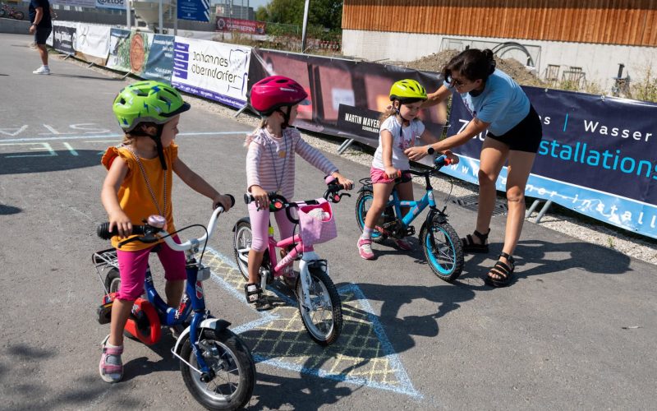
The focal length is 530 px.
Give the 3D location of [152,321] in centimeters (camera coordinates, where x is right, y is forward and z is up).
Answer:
(-108, 328, -71)

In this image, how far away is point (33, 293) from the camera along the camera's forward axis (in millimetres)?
4145

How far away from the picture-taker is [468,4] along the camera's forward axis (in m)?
28.9

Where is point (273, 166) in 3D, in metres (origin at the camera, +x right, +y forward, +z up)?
(-0.40, 3.94, 0.29)

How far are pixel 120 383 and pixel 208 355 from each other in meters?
0.69

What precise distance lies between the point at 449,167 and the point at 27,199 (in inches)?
221

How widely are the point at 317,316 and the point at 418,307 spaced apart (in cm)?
99

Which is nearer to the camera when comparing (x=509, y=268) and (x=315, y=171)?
(x=509, y=268)

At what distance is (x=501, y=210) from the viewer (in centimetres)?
708

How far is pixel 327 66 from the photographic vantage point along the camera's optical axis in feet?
32.8

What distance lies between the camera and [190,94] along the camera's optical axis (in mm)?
14789

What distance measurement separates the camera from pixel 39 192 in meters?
6.36

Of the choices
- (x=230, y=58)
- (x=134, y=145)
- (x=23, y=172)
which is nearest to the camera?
(x=134, y=145)

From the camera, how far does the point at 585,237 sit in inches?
246

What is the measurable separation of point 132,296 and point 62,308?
124 cm

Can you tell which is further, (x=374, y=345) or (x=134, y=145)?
(x=374, y=345)

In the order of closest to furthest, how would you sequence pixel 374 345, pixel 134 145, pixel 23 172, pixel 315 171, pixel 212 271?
pixel 134 145 → pixel 374 345 → pixel 212 271 → pixel 23 172 → pixel 315 171

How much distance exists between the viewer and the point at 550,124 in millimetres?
6754

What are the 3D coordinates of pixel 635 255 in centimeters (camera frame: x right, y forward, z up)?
(333, 580, -54)

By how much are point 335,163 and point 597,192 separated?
413 cm

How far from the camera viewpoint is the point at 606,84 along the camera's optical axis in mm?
23922

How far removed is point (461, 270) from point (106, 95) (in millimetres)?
12018

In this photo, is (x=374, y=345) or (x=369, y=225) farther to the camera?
(x=369, y=225)
